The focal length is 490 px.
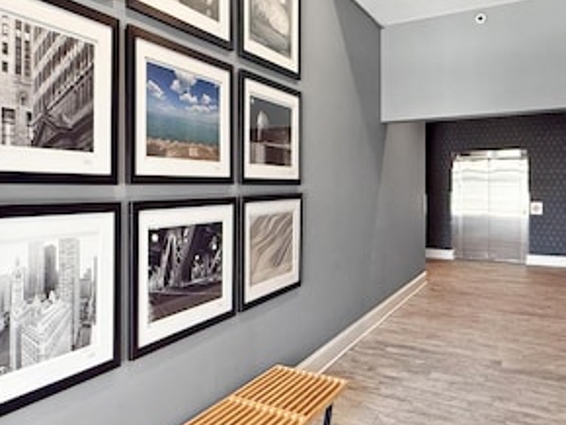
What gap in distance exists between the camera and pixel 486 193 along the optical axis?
9209mm

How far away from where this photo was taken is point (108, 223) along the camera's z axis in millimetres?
1695

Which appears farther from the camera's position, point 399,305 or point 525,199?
point 525,199

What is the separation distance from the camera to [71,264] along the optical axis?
154cm

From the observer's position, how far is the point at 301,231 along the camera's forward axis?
3.35m

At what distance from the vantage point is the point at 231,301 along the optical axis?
2.54 meters

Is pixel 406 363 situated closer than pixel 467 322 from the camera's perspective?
Yes

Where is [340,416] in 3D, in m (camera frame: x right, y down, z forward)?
(0.29, 1.19, 3.11)

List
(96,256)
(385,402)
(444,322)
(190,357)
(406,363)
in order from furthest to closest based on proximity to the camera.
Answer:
1. (444,322)
2. (406,363)
3. (385,402)
4. (190,357)
5. (96,256)

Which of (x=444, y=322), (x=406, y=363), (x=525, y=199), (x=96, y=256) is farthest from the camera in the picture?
(x=525, y=199)

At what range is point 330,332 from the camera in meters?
3.95

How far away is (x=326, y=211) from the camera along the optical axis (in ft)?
12.4

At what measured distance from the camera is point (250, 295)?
2.73 meters

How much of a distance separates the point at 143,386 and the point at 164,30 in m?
1.49

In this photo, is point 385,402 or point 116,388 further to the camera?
point 385,402

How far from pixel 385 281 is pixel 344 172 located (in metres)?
1.60

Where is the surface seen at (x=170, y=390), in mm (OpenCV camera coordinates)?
(-503, 765, 2092)

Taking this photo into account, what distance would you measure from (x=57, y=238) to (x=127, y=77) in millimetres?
698

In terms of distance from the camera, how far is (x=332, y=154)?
387 centimetres

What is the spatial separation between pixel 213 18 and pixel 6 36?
123cm

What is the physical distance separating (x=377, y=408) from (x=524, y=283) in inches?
196

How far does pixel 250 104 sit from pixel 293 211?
82 centimetres

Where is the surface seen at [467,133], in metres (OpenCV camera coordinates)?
(2.95, -1.38, 9.16)
